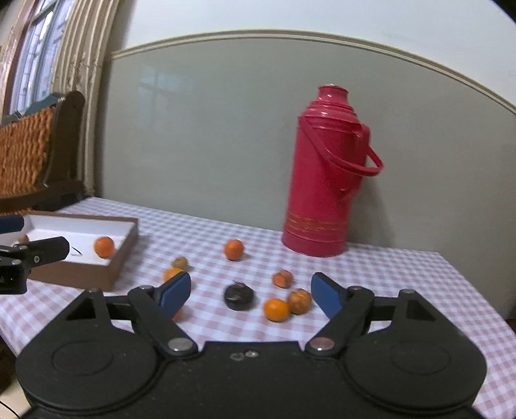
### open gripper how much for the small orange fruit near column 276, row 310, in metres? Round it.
0.03 m

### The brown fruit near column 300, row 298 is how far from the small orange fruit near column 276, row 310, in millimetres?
38 mm

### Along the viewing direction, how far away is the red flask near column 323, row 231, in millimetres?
477 mm

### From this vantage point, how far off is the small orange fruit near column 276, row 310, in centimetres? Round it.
28 cm

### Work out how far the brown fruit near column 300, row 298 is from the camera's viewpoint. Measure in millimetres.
299 mm

